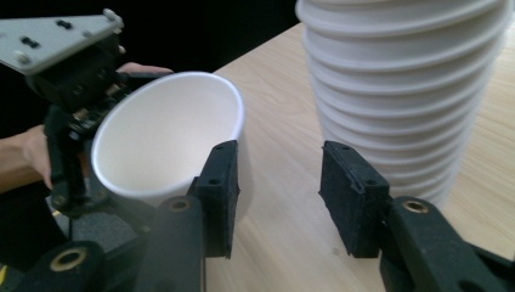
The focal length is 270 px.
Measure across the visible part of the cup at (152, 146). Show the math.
Physical span ~ 8.7 cm
Opposite edges: (111, 190), (220, 78)
Apparent span = sqrt((220 - 111)**2 + (190 - 78)**2) = 156 px
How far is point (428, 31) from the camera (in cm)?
9.6
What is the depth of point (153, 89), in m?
0.171
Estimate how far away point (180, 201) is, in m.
0.072
